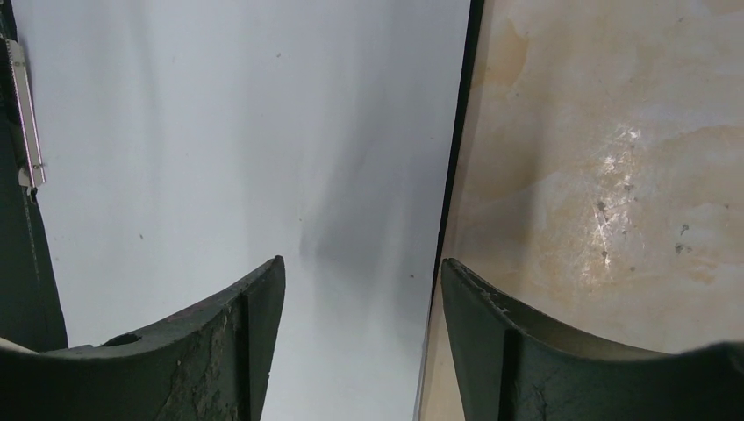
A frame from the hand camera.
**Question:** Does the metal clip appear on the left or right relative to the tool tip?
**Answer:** left

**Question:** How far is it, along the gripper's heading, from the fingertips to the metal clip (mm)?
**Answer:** 71

